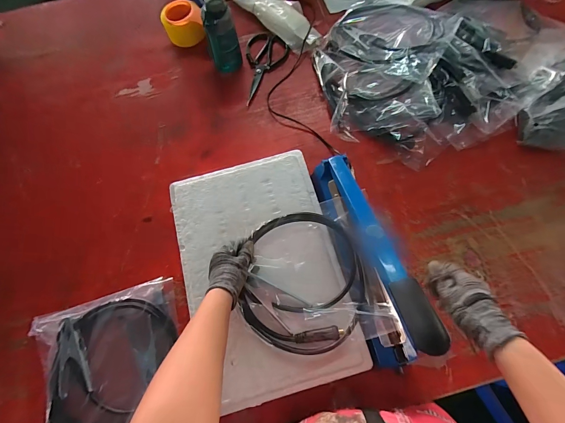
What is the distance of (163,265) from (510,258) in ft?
2.30

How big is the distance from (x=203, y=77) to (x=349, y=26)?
398mm

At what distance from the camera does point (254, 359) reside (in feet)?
1.62

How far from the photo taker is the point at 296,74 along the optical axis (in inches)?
28.87

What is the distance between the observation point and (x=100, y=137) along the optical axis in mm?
693

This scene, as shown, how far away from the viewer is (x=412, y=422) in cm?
42.1

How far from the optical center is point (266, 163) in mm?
609

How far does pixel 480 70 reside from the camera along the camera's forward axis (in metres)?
0.69

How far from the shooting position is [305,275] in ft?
1.77

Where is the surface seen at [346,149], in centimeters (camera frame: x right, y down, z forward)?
(14.6, -14.2, 66.8)

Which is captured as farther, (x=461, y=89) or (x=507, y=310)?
(x=461, y=89)

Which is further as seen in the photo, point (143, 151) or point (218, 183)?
point (143, 151)

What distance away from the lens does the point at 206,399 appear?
314 millimetres

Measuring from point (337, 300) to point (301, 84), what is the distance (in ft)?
1.69

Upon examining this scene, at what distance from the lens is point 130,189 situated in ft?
2.15

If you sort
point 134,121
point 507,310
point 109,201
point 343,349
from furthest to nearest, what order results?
point 134,121 → point 109,201 → point 507,310 → point 343,349

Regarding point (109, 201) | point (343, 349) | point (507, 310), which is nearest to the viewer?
point (343, 349)

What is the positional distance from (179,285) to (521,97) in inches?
33.45

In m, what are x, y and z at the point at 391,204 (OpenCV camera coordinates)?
(0.235, -0.015, 0.640)

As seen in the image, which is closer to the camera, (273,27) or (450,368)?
(450,368)

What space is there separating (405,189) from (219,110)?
1.533ft

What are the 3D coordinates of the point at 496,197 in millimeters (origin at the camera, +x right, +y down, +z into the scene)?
(455, -29, 629)

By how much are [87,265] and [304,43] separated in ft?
2.33
